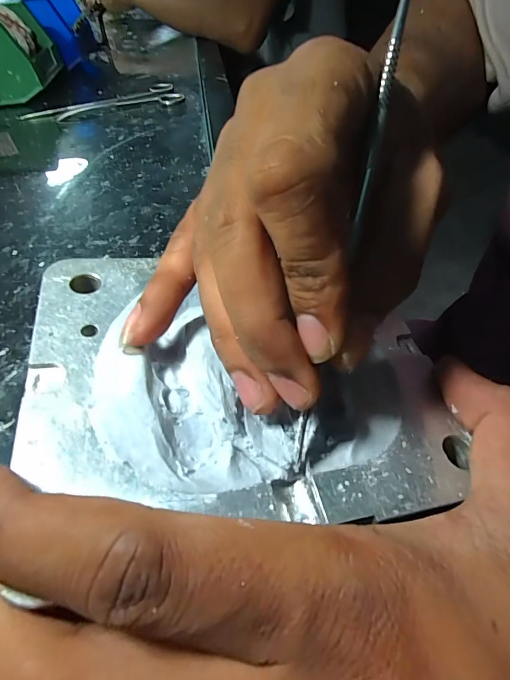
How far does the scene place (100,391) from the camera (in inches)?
4.37

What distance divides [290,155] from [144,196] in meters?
0.23

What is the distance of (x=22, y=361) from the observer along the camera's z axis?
0.606 feet

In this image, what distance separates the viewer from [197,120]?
359mm

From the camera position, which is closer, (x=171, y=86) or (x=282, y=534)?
(x=282, y=534)

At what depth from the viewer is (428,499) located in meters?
0.12

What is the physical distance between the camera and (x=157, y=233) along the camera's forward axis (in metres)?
0.25

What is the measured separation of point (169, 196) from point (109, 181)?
0.06 meters

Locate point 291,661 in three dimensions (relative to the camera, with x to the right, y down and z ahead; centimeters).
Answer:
(0.6, 5.7, 7.7)

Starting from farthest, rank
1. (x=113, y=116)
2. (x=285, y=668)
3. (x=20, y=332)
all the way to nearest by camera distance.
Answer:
(x=113, y=116) → (x=20, y=332) → (x=285, y=668)

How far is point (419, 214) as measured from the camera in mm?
111

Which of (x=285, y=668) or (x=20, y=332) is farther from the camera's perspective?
(x=20, y=332)

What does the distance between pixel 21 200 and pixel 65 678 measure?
30.3 cm

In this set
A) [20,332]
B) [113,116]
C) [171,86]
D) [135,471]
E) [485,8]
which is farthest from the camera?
[171,86]

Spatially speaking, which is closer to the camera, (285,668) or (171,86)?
(285,668)

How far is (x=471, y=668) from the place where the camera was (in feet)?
0.25

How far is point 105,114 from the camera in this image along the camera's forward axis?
37.9cm

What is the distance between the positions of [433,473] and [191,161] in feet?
0.94

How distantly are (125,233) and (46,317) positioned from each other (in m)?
0.14

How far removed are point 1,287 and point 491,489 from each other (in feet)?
0.82

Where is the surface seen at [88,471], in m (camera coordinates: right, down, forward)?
(-0.042, 0.032, 0.100)

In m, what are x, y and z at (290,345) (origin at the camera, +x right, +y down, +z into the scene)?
(0.009, 0.000, 0.100)

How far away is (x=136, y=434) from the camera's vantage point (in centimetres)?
10.6
